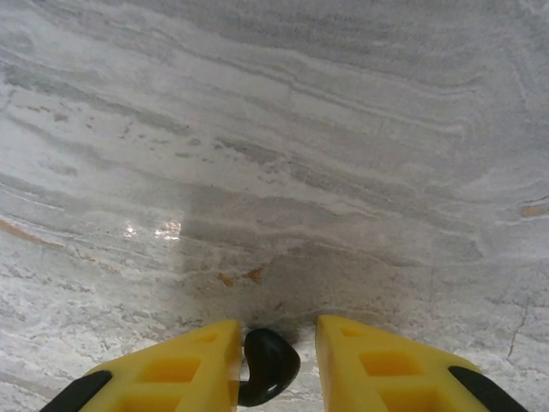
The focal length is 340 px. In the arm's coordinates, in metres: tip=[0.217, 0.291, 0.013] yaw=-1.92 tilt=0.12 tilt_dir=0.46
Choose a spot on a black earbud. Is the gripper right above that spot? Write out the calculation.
Black earbud: pixel (270, 363)
Spot straight below the gripper: (279, 333)
Offset right in the picture: about -0.002 m
Offset up in the picture: about -0.001 m
Picture right, in the arm's axes = (cos(yaw), sin(yaw)) = (cos(-1.92), sin(-1.92)) = (-0.342, -0.940)
Picture up, in the arm's axes = (-sin(yaw), cos(yaw)) = (0.940, -0.342)
Move = offset right * picture right + offset up * picture up = -0.002 * (-0.342, -0.940) + (-0.001) * (0.940, -0.342) = (0.000, 0.002) m
Target = tip + move = (0.217, 0.291) + (0.000, 0.002) = (0.217, 0.293) m
Length of the move = sqrt(0.000^2 + 0.002^2) = 0.002 m
Lined up (within 0.02 m)? 0.002 < 0.02, so yes
